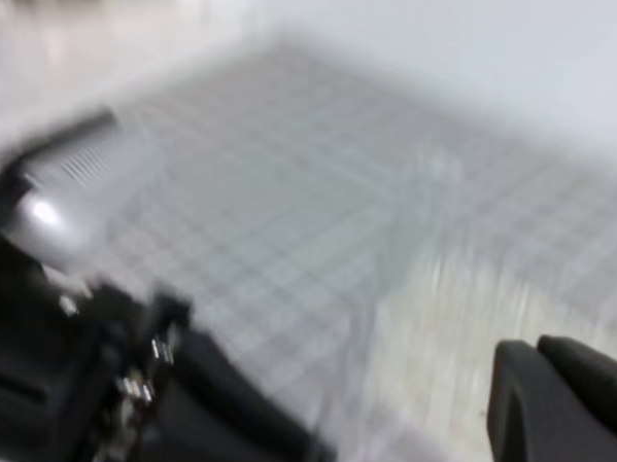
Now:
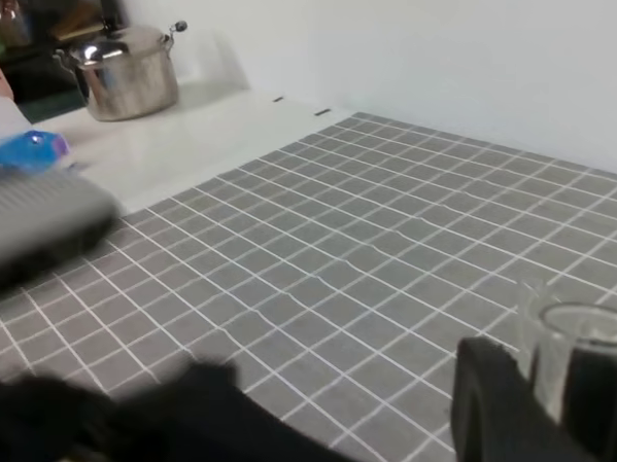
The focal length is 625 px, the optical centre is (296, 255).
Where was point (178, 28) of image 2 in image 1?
out of view
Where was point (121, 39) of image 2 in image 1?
out of view
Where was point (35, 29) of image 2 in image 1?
out of view
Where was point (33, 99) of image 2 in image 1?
out of view
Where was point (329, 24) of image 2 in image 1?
out of view
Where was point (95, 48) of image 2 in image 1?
out of view
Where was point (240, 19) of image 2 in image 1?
out of view
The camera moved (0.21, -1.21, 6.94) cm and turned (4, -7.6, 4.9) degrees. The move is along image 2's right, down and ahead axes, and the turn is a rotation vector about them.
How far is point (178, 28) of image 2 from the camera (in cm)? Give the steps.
Match in image 1: out of view, so can't triangulate
Estimated depth ≈ 142.9 cm
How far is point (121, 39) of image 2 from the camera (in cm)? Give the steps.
Match in image 1: out of view, so can't triangulate
Estimated depth ≈ 127.0 cm
